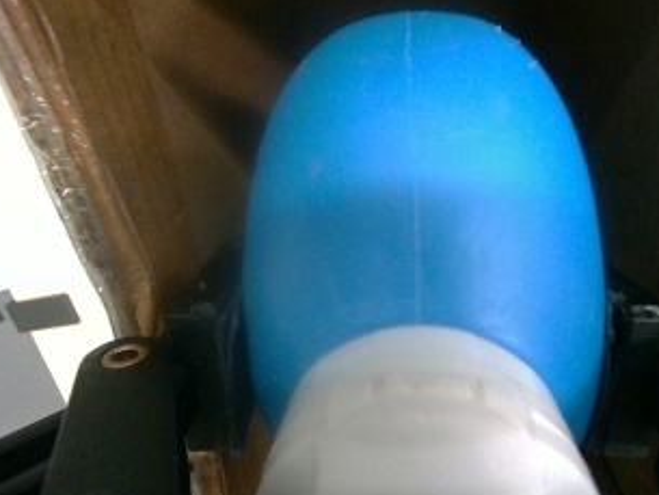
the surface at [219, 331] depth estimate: 7 cm
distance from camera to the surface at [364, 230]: 7 cm
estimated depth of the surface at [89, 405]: 6 cm
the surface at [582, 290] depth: 7 cm
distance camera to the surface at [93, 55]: 7 cm
